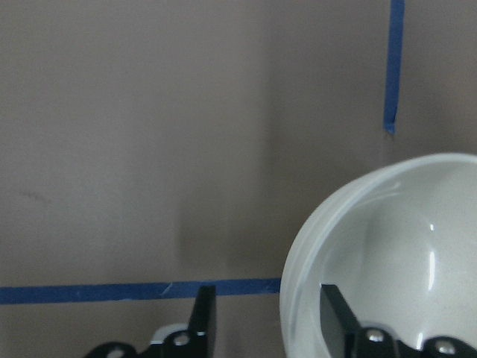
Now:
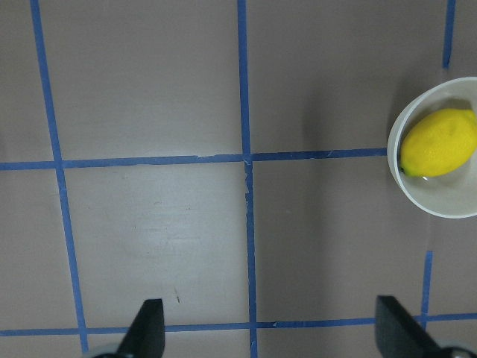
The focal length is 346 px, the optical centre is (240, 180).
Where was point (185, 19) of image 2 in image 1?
out of view
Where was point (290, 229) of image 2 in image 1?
out of view
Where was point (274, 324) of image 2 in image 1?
out of view
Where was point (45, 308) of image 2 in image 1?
out of view
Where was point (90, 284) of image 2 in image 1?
out of view
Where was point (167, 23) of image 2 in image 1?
out of view
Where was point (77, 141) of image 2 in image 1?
out of view
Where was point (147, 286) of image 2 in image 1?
out of view
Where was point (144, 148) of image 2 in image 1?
out of view
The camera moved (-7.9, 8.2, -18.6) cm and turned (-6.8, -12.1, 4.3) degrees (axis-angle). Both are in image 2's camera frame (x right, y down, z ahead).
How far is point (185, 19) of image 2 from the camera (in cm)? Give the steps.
Match in image 1: out of view, so can't triangulate
Depth by eye: about 40.4 cm
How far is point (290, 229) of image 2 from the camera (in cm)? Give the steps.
Match in image 1: out of view, so can't triangulate
Depth by eye: about 45.8 cm
